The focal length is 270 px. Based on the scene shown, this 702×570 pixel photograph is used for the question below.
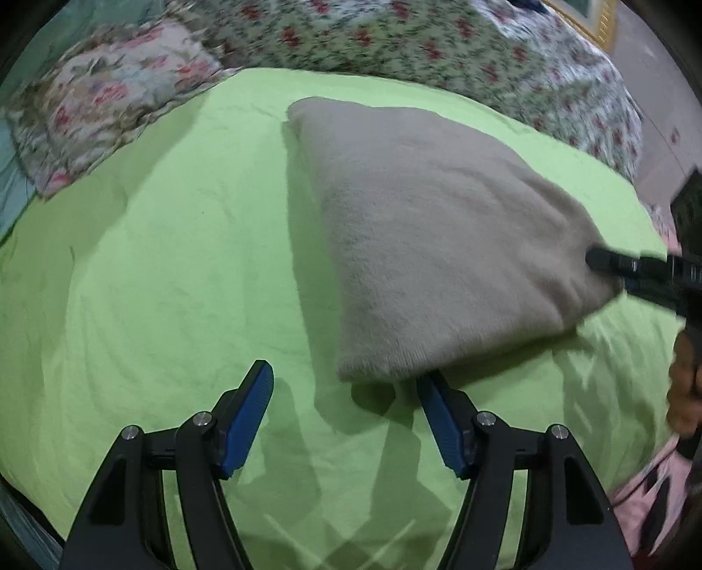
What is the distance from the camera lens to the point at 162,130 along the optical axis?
27.0 cm

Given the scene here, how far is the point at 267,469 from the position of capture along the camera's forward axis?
0.103 meters

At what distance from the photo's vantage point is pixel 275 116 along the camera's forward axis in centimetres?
29.8

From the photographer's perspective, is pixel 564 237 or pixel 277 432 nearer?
pixel 277 432

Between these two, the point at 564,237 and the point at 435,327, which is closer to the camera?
the point at 435,327

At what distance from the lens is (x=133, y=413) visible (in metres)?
0.101

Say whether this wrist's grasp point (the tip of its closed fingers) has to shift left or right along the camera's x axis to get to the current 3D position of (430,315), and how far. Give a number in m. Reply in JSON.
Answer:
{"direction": "right", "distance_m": 0.036}

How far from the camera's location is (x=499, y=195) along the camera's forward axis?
16.3 cm

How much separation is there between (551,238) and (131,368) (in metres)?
0.295

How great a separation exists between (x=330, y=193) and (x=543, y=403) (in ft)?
0.642

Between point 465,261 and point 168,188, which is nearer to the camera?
point 465,261

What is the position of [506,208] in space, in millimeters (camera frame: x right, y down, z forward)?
(112, -61, 160)

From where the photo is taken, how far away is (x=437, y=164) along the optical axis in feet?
0.547

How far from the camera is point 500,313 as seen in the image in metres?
0.122

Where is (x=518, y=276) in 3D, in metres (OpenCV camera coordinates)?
(0.101, -0.011, 0.137)

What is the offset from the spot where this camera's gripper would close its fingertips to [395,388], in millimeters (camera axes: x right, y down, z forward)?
(25, 13, 3)

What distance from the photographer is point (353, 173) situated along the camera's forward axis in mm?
153

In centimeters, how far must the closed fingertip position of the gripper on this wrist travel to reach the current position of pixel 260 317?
5.6

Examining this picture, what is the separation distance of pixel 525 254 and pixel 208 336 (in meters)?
0.199

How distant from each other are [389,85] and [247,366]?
0.522 meters

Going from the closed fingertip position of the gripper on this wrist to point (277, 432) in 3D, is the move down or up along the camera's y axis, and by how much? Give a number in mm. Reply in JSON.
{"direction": "down", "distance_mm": 30}

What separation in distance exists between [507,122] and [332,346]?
0.616 m

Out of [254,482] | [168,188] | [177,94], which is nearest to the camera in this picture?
[254,482]

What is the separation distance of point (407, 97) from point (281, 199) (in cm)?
35.5

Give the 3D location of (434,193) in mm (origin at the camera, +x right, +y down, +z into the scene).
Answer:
(52, -62, 149)

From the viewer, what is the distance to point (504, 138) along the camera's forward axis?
383mm

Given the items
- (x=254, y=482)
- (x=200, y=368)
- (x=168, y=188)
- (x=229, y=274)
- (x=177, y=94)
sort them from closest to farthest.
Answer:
(x=254, y=482)
(x=200, y=368)
(x=229, y=274)
(x=168, y=188)
(x=177, y=94)
